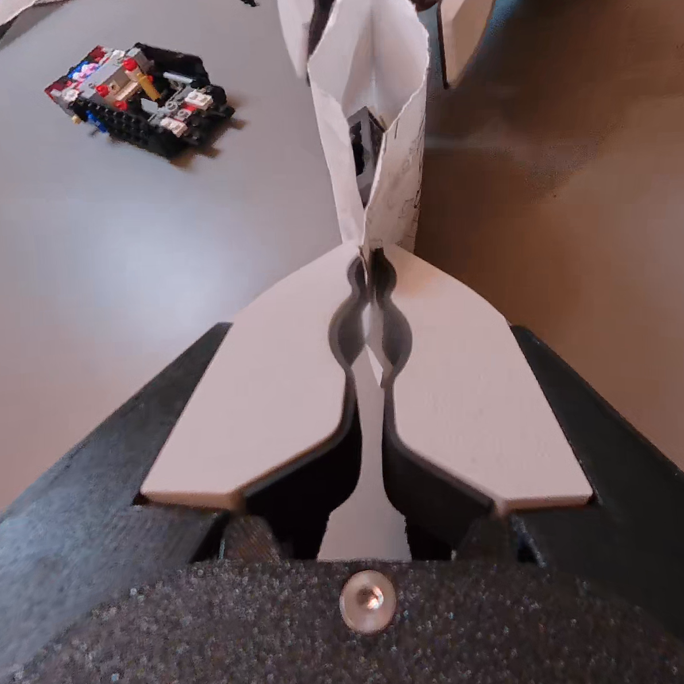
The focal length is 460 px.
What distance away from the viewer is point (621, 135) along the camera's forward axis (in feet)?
0.658

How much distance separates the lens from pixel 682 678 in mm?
46

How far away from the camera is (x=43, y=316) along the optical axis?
0.792 ft

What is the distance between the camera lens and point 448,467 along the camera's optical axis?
6.9 centimetres

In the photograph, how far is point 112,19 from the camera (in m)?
0.351

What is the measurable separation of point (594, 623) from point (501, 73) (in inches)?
10.42

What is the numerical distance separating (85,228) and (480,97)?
0.228m

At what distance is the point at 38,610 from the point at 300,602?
0.097 ft

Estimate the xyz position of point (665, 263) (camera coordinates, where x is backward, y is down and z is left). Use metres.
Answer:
(-0.174, -0.032, -0.131)

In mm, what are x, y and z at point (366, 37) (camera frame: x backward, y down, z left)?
(-116, -84, -7)

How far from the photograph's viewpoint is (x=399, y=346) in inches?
3.77

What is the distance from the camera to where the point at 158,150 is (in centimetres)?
25.9

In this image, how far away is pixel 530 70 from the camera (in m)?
0.230

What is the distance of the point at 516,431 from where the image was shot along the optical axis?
0.073m

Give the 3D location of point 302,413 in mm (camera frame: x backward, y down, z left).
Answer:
(-78, 11, 6)

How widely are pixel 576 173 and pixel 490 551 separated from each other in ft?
0.646
